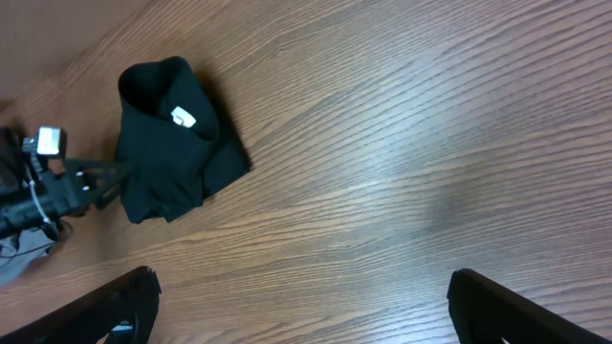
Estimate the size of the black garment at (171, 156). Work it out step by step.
Actual span ≈ 21.2 cm
Endpoints: (126, 70), (197, 205)
Apparent span = √((197 - 126)² + (205 - 70)²) = 153 px
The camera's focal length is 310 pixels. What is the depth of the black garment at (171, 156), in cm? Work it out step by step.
Distance from the camera = focal length · actual span / apparent span = 310 · 21.2 / 153 = 43.0 cm
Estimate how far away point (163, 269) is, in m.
0.536
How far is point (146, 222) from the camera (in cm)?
54.0
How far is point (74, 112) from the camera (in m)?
0.584
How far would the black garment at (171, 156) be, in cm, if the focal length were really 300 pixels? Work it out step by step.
Distance from the camera = focal length · actual span / apparent span = 300 · 21.2 / 153 = 41.6 cm
